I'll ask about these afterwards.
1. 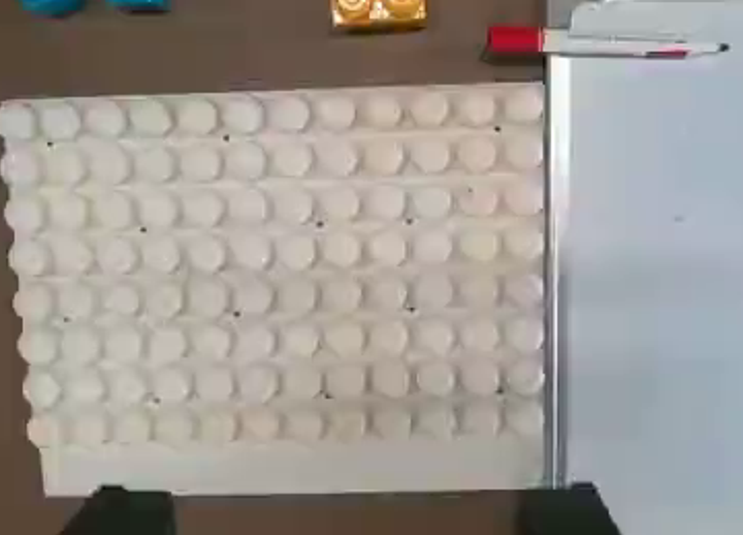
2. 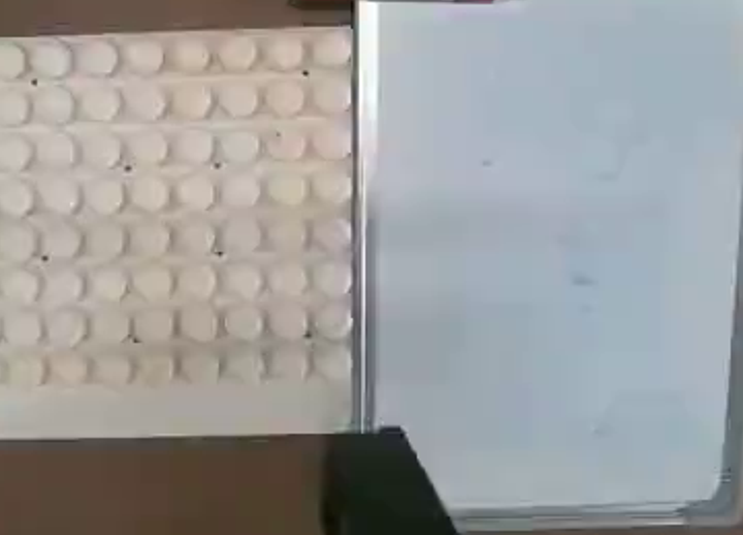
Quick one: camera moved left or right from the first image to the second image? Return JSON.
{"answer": "right"}

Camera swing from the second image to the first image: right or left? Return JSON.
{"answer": "left"}

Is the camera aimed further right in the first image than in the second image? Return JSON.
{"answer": "no"}

